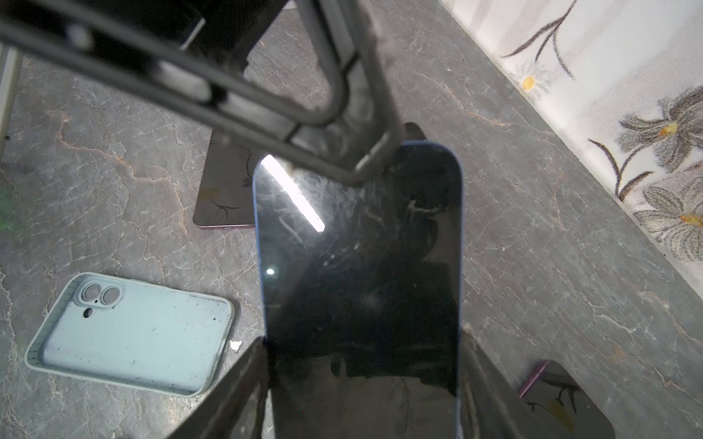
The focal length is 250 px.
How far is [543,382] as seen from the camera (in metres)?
0.230

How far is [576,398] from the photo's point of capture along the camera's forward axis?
0.742 ft

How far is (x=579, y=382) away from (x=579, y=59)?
0.409 m

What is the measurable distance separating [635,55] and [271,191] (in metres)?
0.487

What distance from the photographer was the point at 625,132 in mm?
349

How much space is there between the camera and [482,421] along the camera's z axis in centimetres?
7.7

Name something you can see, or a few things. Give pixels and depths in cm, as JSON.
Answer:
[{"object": "blue phone", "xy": [357, 266], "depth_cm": 8.5}, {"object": "desk", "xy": [533, 247], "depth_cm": 29.9}, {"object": "teal case", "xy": [129, 334], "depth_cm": 22.2}]

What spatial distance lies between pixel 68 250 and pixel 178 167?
0.404 feet

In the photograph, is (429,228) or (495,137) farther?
(495,137)

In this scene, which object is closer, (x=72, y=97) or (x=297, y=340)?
(x=297, y=340)

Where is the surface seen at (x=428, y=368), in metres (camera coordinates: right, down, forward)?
(0.024, 0.053, 0.089)

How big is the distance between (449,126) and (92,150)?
464mm

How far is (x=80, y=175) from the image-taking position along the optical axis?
0.283m

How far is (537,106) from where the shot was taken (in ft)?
1.454

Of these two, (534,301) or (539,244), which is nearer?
(534,301)

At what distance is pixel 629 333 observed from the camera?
0.266 metres

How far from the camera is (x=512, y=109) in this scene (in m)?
0.401

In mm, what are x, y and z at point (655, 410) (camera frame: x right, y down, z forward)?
(282, 181, 237)
